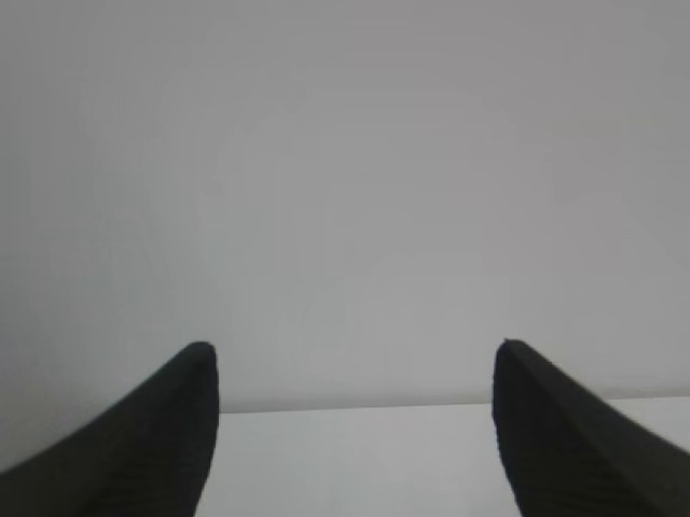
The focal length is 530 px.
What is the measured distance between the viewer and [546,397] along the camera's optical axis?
0.093m

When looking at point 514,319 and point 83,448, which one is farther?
point 514,319

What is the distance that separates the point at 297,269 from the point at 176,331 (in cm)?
17.0

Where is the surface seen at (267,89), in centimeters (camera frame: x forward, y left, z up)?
(51.4, 7.5, 14.6)

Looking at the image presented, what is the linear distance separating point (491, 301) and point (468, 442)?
16.0cm

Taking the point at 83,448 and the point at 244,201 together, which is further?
the point at 244,201

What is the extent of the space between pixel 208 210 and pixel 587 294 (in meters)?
0.437

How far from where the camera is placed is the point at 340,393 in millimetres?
677

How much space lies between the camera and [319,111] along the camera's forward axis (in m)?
0.522

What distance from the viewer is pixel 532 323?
2.069 feet

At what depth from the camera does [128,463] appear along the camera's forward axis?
0.076 m

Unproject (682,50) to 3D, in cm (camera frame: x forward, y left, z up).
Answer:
(49.8, -31.5, 17.8)

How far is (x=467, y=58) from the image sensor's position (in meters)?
0.502

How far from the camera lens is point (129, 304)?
0.621 meters

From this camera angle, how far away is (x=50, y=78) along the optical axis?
0.512 meters

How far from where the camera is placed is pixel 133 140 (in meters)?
0.538

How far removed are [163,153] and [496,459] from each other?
1.560 ft

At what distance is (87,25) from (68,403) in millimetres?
459

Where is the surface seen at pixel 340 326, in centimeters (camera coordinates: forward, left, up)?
(63.5, 0.6, -10.3)

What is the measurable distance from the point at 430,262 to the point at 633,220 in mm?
218
